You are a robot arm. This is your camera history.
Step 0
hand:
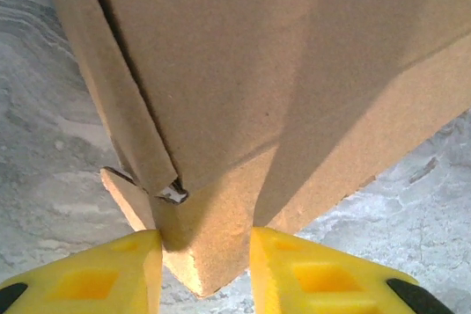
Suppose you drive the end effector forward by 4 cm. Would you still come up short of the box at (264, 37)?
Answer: no
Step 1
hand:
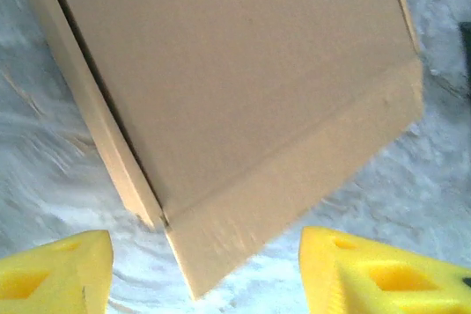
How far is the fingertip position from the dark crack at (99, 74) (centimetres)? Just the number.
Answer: 7.1
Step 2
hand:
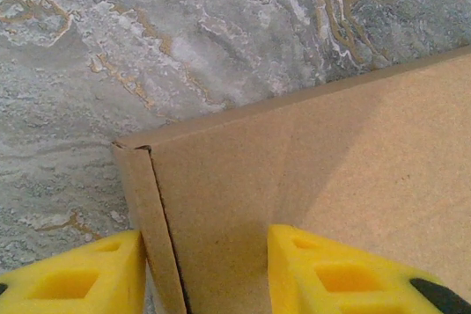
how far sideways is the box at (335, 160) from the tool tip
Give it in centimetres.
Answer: 3.8 right
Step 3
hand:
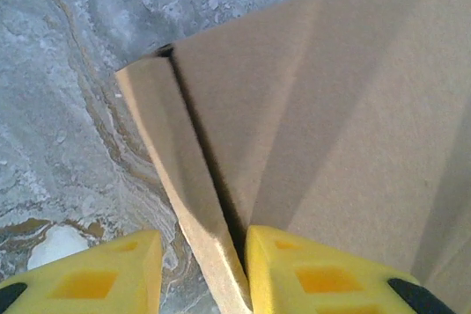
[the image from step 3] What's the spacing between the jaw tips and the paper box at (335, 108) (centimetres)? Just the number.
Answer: 5.7
